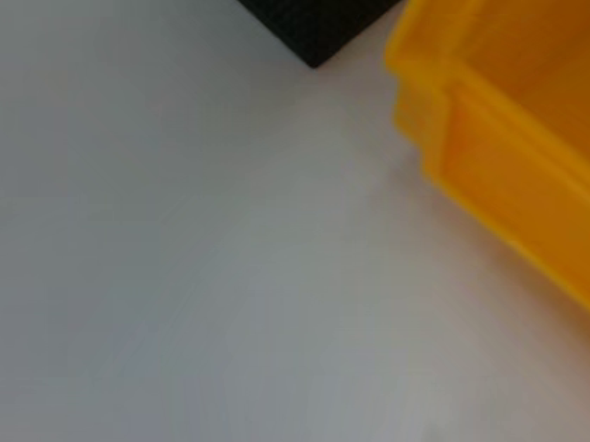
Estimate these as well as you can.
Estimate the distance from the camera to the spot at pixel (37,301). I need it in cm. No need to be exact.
21 centimetres

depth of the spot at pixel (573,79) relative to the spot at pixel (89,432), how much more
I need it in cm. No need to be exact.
3 centimetres

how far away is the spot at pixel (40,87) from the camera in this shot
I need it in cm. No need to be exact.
24 centimetres

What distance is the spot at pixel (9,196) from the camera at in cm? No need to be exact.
23 centimetres

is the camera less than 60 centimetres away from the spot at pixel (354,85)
yes

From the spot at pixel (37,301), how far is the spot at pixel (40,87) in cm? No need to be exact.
6 centimetres

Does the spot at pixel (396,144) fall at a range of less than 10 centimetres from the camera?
no

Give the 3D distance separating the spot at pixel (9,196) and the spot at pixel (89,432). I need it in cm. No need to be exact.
7 centimetres

